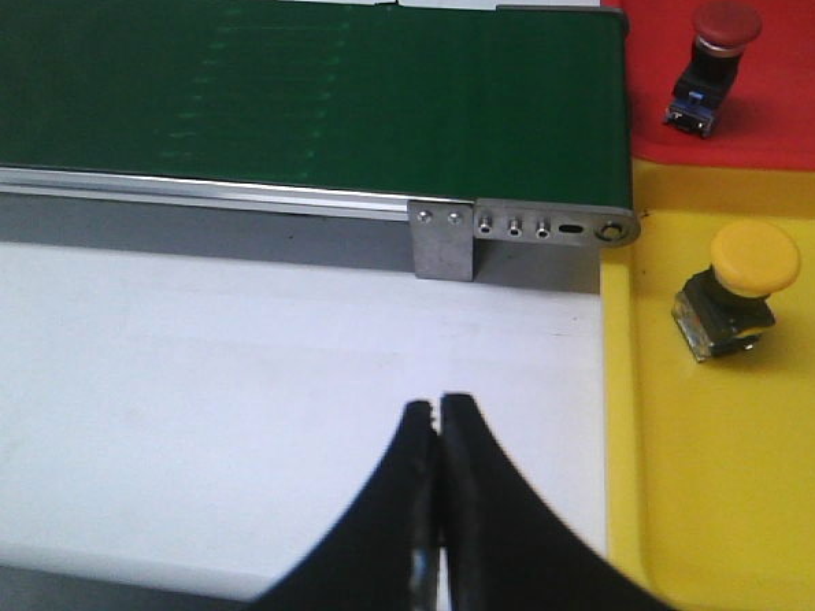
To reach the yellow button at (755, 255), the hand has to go right.
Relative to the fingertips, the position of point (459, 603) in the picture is lower.
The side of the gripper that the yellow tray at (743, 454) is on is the right.
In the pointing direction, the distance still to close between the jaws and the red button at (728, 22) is 31.2cm.
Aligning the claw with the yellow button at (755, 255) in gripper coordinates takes 13.7cm right and 2.9cm down.
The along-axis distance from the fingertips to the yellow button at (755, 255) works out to 18.3cm.
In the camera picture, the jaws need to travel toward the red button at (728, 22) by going up.
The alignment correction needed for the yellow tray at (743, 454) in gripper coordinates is 14.4cm right and 12.7cm down.
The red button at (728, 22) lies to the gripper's right.
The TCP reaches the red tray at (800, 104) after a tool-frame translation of 23.9cm right, 1.3cm up and 36.6cm forward.
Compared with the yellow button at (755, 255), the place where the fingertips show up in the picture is lower.
